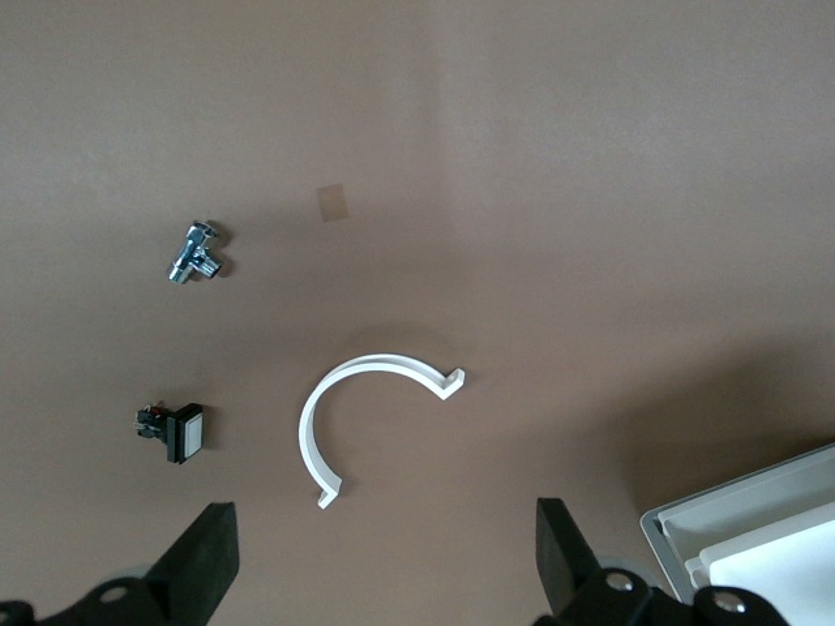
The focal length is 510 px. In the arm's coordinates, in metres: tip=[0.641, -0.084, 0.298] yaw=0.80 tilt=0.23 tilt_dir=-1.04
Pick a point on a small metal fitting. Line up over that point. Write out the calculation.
Small metal fitting: pixel (196, 253)
Where the gripper would land: (430, 285)
Offset right in the image ~ -0.205 m
Offset up in the image ~ 0.033 m
Image right, in the arm's axes = (cos(yaw), sin(yaw)) = (cos(0.80), sin(0.80)) = (0.697, 0.717)
Image up, in the arm's axes = (-sin(yaw), cos(yaw)) = (-0.717, 0.697)
Move = offset right * image right + offset up * image up = -0.205 * (0.697, 0.717) + 0.033 * (-0.717, 0.697) = (-0.167, -0.124) m
New position = tip + move = (0.641, -0.084) + (-0.167, -0.124) = (0.474, -0.208) m
Length of the move = sqrt((-0.167)**2 + (-0.124)**2) = 0.208 m
Lined up to begin with (within 0.02 m)? 0.208 >= 0.02, so no
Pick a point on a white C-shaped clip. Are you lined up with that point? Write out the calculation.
White C-shaped clip: pixel (322, 390)
Where the gripper would land: (430, 285)
Offset right in the image ~ -0.100 m
Offset up in the image ~ -0.096 m
Image right, in the arm's axes = (cos(yaw), sin(yaw)) = (cos(0.80), sin(0.80)) = (0.697, 0.717)
Image up, in the arm's axes = (-sin(yaw), cos(yaw)) = (-0.717, 0.697)
Move = offset right * image right + offset up * image up = -0.100 * (0.697, 0.717) + (-0.096) * (-0.717, 0.697) = (-0.001, -0.139) m
New position = tip + move = (0.641, -0.084) + (-0.001, -0.139) = (0.640, -0.223) m
Length of the move = sqrt((-0.001)**2 + (-0.139)**2) = 0.139 m
Lined up (within 0.02 m)? 0.139 >= 0.02, so no
